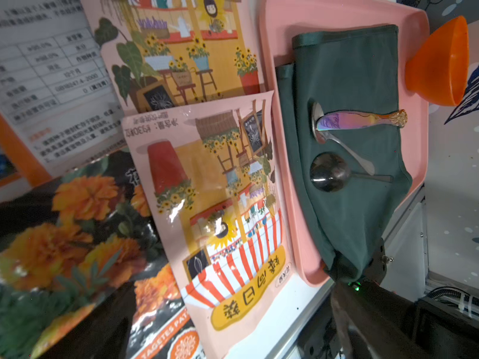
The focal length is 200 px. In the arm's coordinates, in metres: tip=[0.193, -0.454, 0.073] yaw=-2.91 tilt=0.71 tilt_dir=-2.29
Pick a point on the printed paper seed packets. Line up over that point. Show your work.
Printed paper seed packets: at (217, 211)
Spot straight below the gripper: (192, 251)
Gap right in the picture ≈ 0.019 m
Gap up in the picture ≈ 0.022 m
Picture right, in the arm's axes = (cos(yaw), sin(yaw)) = (cos(-2.91), sin(-2.91)) = (-0.973, -0.230)
Picture up, in the arm's axes = (-sin(yaw), cos(yaw)) = (0.230, -0.973)
Move = gap right · picture right + gap up · picture up = 0.019 · (-0.973, -0.230) + 0.022 · (0.230, -0.973) = (-0.013, -0.026) m
Target = tip + move = (0.193, -0.454) + (-0.013, -0.026) = (0.180, -0.480) m
Distance to move = √((-0.013)² + (-0.026)²) = 0.029 m
Lined up to begin with (within 0.02 m)? 0.029 ≥ 0.02, so no
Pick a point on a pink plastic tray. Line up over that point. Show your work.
Pink plastic tray: at (277, 31)
Spot straight below the gripper: (192, 251)
Gap right in the picture ≈ 0.077 m
Gap up in the picture ≈ 0.154 m
Picture right, in the arm's axes = (cos(yaw), sin(yaw)) = (cos(-2.91), sin(-2.91)) = (-0.973, -0.230)
Picture up, in the arm's axes = (-sin(yaw), cos(yaw)) = (0.230, -0.973)
Move = gap right · picture right + gap up · picture up = 0.077 · (-0.973, -0.230) + 0.154 · (0.230, -0.973) = (-0.040, -0.168) m
Target = tip + move = (0.193, -0.454) + (-0.040, -0.168) = (0.153, -0.622) m
Distance to move = √((-0.040)² + (-0.168)²) = 0.173 m
Lined up to begin with (within 0.02 m)? 0.173 ≥ 0.02, so no
